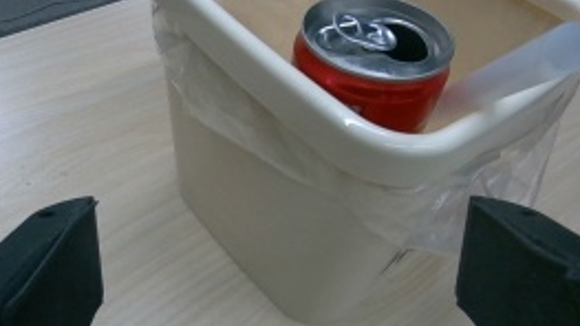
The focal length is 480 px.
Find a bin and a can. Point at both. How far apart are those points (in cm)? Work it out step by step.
Bin: pixel (307, 214), depth ≈ 19.4 cm
Can: pixel (373, 60), depth ≈ 16.0 cm
Gap across the image ≈ 5.6 cm
Depth gap = 19.4 - 16.0 = 3.4 cm
Total distance = sqrt(gap across the image^2 + depth gap^2) = sqrt(5.6^2 + 3.4^2) = 6.6 cm
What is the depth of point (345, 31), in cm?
16.7
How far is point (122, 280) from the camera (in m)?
0.268
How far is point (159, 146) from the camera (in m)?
0.334
